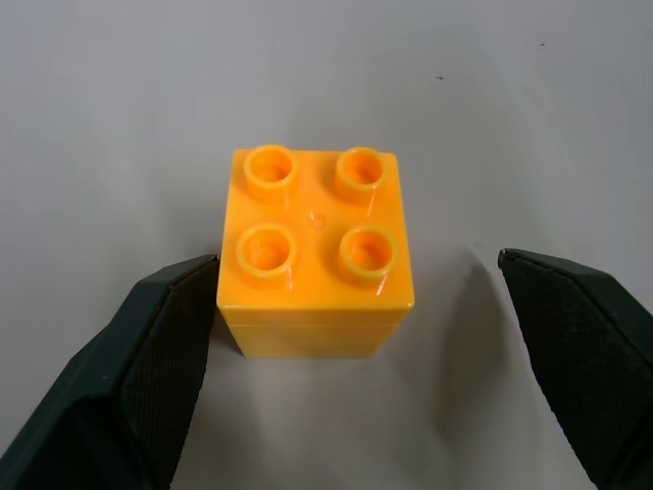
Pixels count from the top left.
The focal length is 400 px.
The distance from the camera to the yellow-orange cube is 7.5 centimetres.
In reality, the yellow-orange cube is 3.5 centimetres wide.
